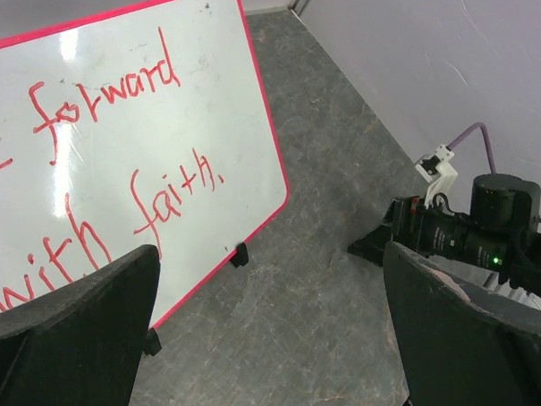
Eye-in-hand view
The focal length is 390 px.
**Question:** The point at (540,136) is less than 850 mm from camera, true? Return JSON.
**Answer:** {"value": true}

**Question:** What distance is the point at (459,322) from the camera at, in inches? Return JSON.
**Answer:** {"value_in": 3.4}

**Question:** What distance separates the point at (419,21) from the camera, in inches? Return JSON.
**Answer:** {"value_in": 28.5}

